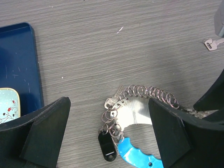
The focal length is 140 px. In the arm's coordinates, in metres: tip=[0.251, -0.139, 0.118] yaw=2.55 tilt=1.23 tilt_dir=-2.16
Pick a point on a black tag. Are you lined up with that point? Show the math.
Black tag: at (106, 147)
Going straight down, the gripper lands at: (111, 114)
Error right in the picture ~ -0.007 m
Error up in the picture ~ -0.053 m
Picture right, in the arm's axes = (cos(yaw), sin(yaw)) = (cos(2.55), sin(2.55)) = (-0.830, 0.558)
Picture up, in the arm's axes = (-sin(yaw), cos(yaw)) = (-0.558, -0.830)
Move = error right * picture right + error up * picture up = -0.007 * (-0.830, 0.558) + (-0.053) * (-0.558, -0.830) = (0.035, 0.040) m
Target = tip + move = (0.251, -0.139) + (0.035, 0.040) = (0.286, -0.099) m
Distance to move = sqrt(0.035**2 + 0.040**2) = 0.053 m
Lined up (within 0.02 m)? 0.053 >= 0.02, so no
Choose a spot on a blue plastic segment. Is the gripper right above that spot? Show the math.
Blue plastic segment: at (134, 154)
Going straight down, the gripper lands at: (111, 114)
Error right in the picture ~ 0.038 m
Error up in the picture ~ -0.064 m
Picture right, in the arm's axes = (cos(yaw), sin(yaw)) = (cos(2.55), sin(2.55)) = (-0.830, 0.558)
Picture up, in the arm's axes = (-sin(yaw), cos(yaw)) = (-0.558, -0.830)
Move = error right * picture right + error up * picture up = 0.038 * (-0.830, 0.558) + (-0.064) * (-0.558, -0.830) = (0.004, 0.074) m
Target = tip + move = (0.251, -0.139) + (0.004, 0.074) = (0.255, -0.065) m
Distance to move = sqrt(0.004**2 + 0.074**2) = 0.074 m
Lined up (within 0.02 m)? 0.074 >= 0.02, so no
